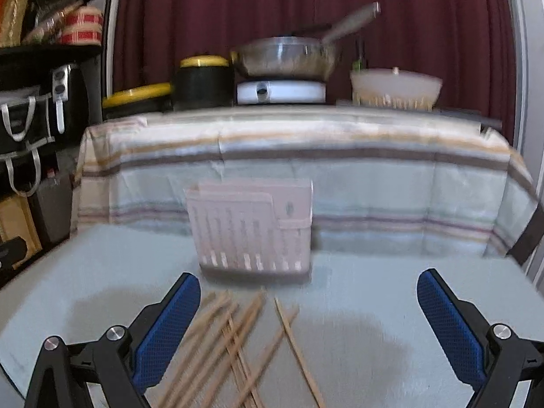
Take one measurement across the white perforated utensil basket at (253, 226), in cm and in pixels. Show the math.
True size ≈ 14.6 cm
Edges: (248, 272), (249, 179)
Size in pixels = √((249 − 248)² + (272 − 179)²) = 93 px
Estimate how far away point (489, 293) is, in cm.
35.0
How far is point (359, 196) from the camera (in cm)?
54.6
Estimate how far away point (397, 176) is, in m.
0.519
